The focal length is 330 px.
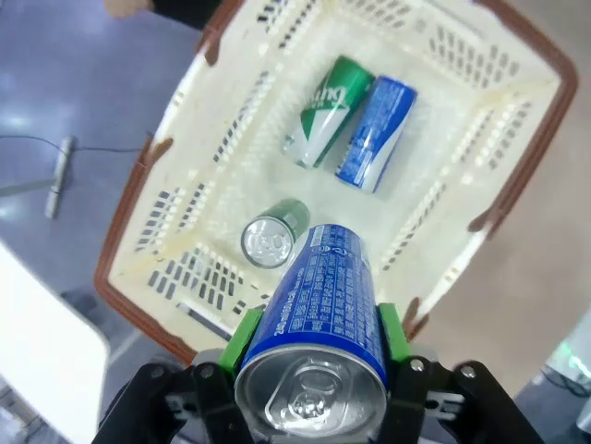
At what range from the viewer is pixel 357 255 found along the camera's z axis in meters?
0.171

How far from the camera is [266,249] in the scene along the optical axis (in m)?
0.311

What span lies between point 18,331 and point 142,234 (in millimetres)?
724

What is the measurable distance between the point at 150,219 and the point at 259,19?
0.209 m

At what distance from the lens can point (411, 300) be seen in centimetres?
25.5

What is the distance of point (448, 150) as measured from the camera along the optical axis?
1.238 ft

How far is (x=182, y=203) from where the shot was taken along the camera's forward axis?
14.09 inches

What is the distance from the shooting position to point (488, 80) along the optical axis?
0.933ft

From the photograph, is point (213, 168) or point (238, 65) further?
point (213, 168)

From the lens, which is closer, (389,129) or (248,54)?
(248,54)

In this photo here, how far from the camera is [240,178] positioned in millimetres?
434

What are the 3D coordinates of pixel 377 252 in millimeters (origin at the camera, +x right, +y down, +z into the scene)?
(106, 31, 423)

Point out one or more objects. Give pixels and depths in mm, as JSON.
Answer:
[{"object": "green can", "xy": [329, 110], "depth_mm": 348}, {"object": "cream Shopping basket", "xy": [517, 119], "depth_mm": 232}, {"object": "blue drink can", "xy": [323, 305], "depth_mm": 115}]

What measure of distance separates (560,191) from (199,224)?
0.511 m

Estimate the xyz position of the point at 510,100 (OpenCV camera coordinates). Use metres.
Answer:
(0.215, -0.127, 0.269)

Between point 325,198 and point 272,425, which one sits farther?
point 325,198

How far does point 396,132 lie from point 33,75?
215.0 cm

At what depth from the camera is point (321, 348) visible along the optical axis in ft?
0.309
